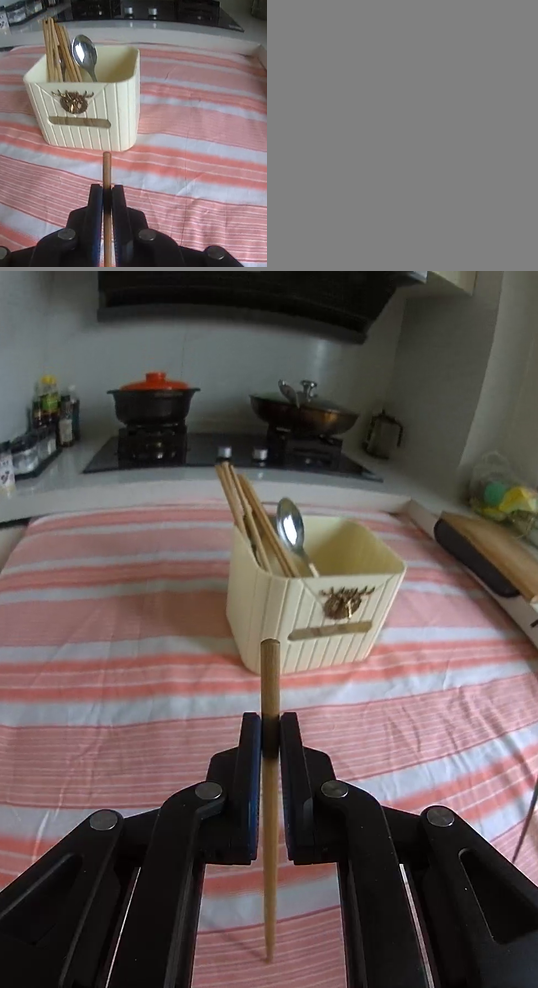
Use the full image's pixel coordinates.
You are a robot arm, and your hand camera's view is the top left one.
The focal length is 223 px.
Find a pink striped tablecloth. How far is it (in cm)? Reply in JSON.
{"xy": [218, 171], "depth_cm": 30.2}
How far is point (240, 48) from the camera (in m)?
0.57
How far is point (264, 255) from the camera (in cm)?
19.5
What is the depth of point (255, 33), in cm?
61.6
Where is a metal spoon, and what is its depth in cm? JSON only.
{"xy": [86, 55], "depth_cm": 36.3}
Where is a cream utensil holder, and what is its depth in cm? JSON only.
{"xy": [87, 113], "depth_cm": 30.7}
